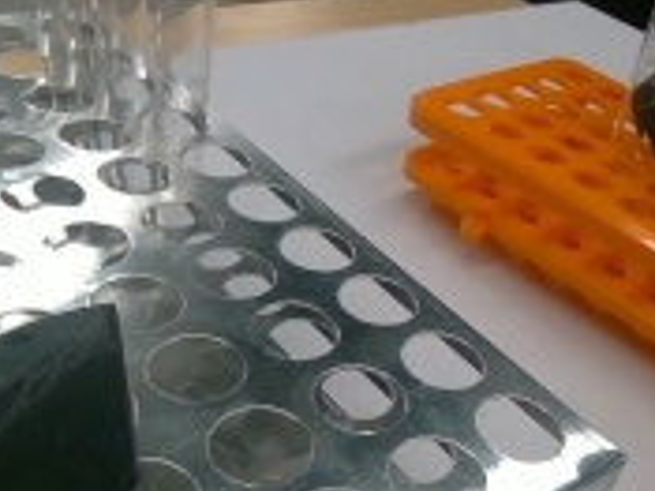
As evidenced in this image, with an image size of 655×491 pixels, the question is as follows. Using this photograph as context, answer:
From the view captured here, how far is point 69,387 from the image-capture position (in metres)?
0.077

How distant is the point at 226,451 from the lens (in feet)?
0.485

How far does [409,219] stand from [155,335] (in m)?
0.205

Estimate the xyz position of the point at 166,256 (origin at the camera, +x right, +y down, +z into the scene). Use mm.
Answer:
(-36, 3, 194)

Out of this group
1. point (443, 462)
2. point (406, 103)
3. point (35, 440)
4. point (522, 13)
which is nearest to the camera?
point (35, 440)

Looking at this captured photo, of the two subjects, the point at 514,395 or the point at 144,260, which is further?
the point at 144,260

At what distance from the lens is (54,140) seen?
23.0cm

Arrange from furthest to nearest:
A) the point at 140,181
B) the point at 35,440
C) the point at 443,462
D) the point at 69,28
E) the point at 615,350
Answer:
the point at 615,350, the point at 69,28, the point at 140,181, the point at 443,462, the point at 35,440

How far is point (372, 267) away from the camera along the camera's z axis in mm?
202

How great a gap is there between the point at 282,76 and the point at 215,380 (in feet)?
1.070

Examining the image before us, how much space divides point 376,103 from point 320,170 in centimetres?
8.7

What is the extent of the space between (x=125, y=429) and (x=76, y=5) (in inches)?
8.46

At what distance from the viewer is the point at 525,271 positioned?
0.339 m

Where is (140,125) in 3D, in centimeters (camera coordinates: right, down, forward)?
(-5.2, -3.3, 24.3)

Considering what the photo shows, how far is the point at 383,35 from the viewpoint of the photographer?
21.34 inches

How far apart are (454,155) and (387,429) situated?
0.650ft

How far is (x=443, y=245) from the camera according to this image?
348mm

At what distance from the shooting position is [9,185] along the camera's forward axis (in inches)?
8.26

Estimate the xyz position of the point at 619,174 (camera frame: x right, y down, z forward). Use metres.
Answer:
(0.121, -0.030, 0.328)

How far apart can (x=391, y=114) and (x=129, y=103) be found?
0.711 feet

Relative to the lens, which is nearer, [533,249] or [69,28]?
[69,28]

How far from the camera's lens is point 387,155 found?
40.9cm

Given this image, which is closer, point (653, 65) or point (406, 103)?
point (653, 65)
